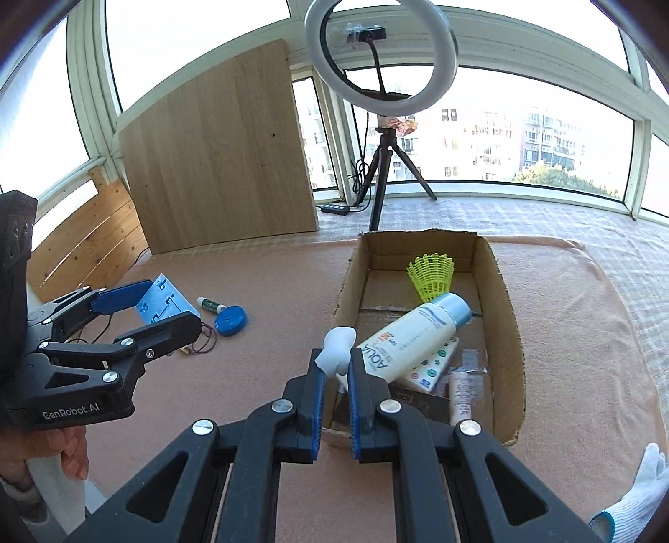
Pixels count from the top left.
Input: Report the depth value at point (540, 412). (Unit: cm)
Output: It's roughly 17.3 centimeters from the lens.
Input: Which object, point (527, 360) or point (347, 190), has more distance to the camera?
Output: Point (347, 190) lies farther out.
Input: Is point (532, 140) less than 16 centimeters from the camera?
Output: no
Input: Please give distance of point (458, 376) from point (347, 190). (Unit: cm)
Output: Approximately 45.5 centimeters.
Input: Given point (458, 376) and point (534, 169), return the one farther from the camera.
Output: Probably point (534, 169).
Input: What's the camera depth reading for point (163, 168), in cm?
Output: It's roughly 48.3 centimeters from the lens.
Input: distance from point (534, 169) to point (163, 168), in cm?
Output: Straight line: 92.4 centimeters.
